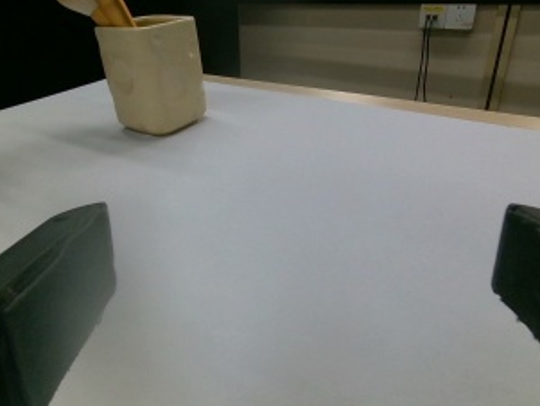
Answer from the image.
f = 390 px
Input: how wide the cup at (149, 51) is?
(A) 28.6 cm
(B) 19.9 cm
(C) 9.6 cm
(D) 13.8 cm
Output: (C) 9.6 cm
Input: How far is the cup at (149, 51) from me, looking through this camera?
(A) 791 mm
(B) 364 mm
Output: (B) 364 mm
